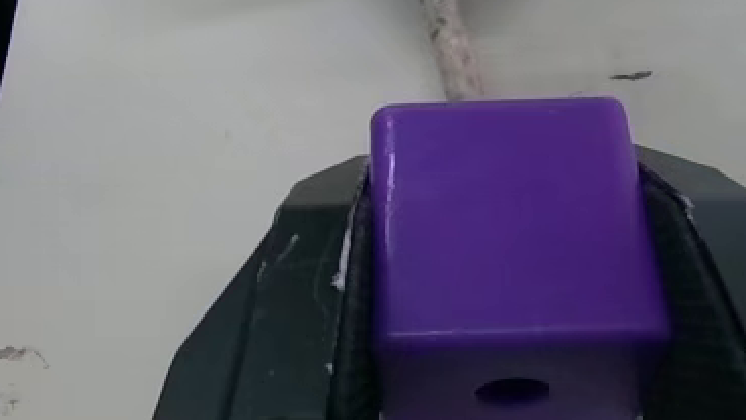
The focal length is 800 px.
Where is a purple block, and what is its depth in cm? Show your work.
Position in the image: (521, 315)
Endpoints: (376, 276), (655, 268)
Size in pixels = sqrt((655 - 376)^2 + (276 - 268)^2) = 279 px
Real size ≈ 2.7 cm
Depth = focal length * real size / size in pixels = 800 * 2.7 / 279 = 7.7 cm
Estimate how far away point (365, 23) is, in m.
0.13
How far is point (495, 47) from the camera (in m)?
0.12
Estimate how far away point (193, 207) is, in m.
0.12
